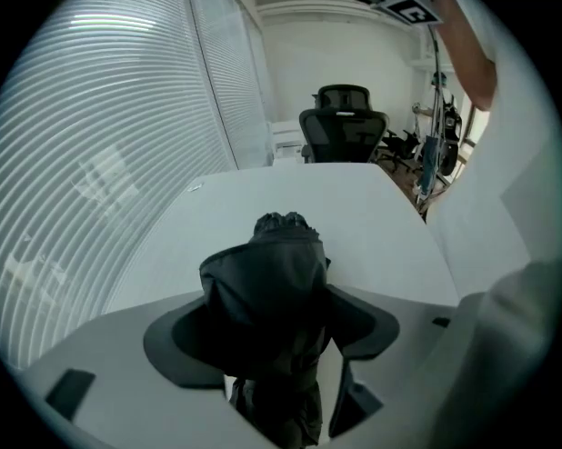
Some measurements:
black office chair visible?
yes
